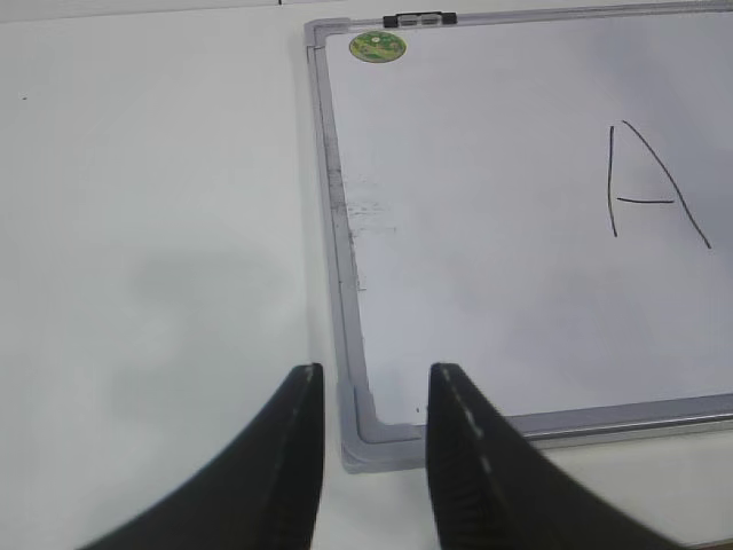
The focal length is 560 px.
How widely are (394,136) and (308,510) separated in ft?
1.303

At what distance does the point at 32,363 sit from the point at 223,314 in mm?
114

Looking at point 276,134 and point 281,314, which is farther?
point 276,134

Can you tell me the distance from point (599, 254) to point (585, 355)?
0.271 feet

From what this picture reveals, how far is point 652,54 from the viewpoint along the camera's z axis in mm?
543

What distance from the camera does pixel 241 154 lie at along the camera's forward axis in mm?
461

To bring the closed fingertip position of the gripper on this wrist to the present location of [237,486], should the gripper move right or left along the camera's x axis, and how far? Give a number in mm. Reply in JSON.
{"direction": "left", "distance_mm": 19}

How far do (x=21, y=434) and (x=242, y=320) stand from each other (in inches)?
5.28

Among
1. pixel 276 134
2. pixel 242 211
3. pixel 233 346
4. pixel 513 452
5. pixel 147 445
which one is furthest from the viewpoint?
pixel 276 134

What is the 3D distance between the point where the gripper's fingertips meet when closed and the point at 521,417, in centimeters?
21.8

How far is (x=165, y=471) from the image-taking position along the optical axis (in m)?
0.303

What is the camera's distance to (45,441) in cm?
31.3

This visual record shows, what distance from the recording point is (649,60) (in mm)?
536

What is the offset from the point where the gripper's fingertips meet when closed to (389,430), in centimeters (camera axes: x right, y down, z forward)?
(1.0, 5.9, 18.7)

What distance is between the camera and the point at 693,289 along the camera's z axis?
0.371 m

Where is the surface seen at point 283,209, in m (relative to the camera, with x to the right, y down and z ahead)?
(-0.062, -0.035, 0.423)

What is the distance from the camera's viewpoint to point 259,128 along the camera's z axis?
48.2 cm

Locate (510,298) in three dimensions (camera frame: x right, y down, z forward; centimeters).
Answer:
(9.3, 2.7, 36.5)

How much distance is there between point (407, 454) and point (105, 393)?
177 millimetres

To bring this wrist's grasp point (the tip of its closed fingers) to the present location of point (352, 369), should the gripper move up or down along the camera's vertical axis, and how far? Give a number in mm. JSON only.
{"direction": "down", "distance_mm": 32}

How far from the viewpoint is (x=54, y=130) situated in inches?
18.81

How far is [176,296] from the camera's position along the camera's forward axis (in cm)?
37.4

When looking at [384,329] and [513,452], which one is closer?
[513,452]

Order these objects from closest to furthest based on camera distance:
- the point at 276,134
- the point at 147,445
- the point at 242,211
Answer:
the point at 147,445 → the point at 242,211 → the point at 276,134

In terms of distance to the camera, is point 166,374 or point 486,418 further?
point 166,374

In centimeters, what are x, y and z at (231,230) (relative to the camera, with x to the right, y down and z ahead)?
(-9.8, -1.8, 40.9)

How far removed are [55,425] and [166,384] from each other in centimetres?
6.1
